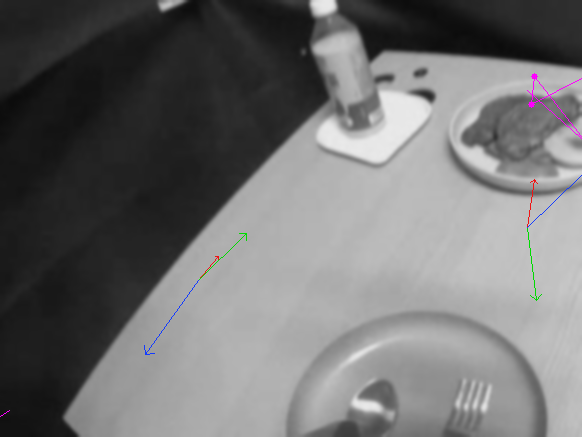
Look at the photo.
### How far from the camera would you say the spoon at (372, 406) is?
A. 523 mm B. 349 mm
B

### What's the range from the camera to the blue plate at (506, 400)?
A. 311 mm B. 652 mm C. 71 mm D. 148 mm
A

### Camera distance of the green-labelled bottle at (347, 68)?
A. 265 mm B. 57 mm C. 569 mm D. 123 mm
C

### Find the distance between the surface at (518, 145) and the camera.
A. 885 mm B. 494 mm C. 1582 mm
B

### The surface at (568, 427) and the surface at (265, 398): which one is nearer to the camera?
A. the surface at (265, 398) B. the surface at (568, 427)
B

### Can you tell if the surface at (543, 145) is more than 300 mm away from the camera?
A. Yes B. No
A

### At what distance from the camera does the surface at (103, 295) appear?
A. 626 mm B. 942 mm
B

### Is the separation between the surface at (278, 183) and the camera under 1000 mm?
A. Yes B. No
A

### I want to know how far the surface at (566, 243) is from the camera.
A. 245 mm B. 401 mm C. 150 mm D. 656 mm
B

